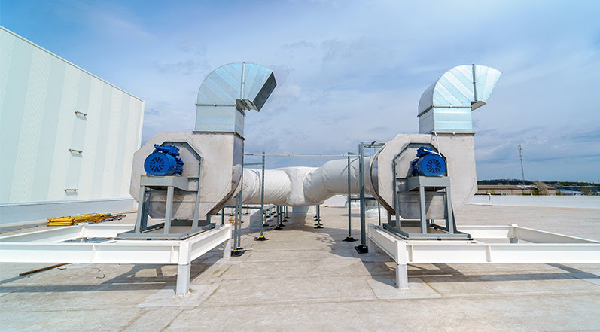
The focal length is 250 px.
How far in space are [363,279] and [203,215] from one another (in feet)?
11.1

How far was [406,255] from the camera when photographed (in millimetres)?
3967

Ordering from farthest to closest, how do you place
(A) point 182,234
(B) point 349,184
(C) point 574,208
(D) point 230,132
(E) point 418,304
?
(C) point 574,208, (B) point 349,184, (D) point 230,132, (A) point 182,234, (E) point 418,304

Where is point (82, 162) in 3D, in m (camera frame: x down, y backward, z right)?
(-0.22, -14.65, -12.69)

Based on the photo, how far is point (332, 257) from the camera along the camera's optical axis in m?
6.09

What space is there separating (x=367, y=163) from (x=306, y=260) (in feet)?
9.72

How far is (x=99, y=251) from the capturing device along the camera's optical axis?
3723 mm

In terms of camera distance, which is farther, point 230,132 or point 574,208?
point 574,208

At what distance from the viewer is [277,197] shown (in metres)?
10.4

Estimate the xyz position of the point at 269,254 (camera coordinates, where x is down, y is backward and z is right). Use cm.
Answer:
(229, -648, -78)

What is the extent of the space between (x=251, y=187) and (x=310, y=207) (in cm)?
990

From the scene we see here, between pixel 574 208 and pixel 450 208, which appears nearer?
pixel 450 208

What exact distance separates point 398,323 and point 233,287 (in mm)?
2603

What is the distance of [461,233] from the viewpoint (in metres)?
4.60

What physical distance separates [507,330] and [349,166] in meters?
5.46

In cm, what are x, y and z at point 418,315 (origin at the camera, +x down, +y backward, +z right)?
(187, -314, 149)

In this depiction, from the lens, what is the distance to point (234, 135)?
5.48 meters

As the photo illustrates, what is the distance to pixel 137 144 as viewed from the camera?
62.6ft

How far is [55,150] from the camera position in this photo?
1315 centimetres

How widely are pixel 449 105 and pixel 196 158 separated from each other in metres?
5.37

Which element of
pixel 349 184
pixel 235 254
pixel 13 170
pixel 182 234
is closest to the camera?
pixel 182 234

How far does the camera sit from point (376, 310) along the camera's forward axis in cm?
329

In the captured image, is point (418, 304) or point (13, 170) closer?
point (418, 304)
